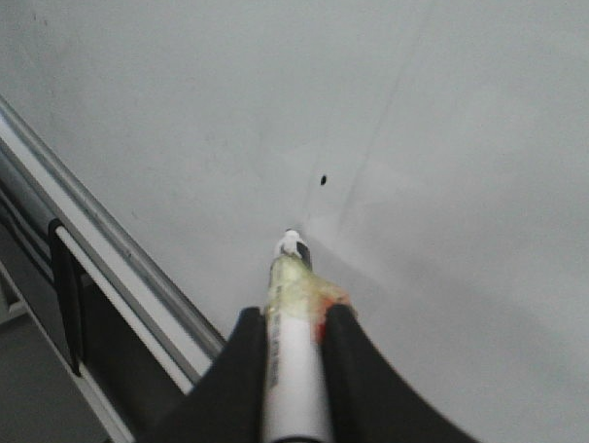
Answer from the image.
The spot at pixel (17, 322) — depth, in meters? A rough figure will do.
1.21 meters

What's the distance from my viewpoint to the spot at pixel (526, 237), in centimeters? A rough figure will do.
14 centimeters

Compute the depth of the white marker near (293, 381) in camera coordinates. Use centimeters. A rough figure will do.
9 centimeters

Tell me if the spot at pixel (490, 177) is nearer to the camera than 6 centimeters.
no

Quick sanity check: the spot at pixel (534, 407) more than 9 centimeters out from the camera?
yes

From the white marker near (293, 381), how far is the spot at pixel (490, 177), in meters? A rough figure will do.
0.08 meters

